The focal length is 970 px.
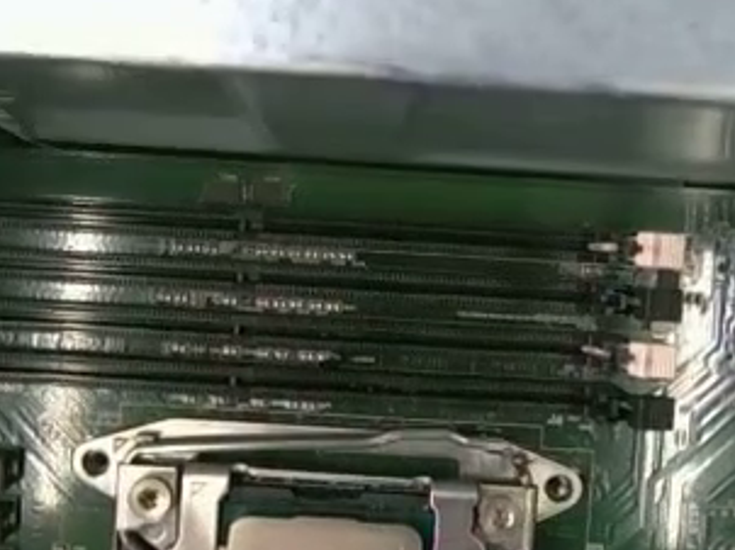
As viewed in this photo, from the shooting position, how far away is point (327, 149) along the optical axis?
7.14 inches

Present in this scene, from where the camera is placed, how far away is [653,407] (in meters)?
0.180

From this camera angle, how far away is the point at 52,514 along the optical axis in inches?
7.65

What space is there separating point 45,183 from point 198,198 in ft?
0.101

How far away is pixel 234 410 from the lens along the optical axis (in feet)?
0.637

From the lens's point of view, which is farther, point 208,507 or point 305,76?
point 208,507

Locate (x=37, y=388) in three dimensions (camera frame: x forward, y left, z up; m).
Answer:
(0.194, 0.066, -0.023)

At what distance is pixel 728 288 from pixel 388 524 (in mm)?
84

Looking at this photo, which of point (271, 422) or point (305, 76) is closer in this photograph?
point (305, 76)

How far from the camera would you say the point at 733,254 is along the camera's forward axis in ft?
0.648

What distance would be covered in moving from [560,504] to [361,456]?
0.042 meters

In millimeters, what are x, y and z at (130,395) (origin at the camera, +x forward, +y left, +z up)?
(194, 48, -24)

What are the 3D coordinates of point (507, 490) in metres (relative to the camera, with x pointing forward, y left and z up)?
(0.193, -0.028, -0.043)

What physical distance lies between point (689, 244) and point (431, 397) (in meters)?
0.061

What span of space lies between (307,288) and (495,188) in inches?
1.67

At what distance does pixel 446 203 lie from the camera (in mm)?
194

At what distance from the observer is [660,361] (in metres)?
0.179

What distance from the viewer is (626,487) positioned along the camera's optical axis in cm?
19.8

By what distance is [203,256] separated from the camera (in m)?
0.192

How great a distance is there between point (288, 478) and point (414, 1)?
155 mm

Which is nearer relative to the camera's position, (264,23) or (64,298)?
(264,23)
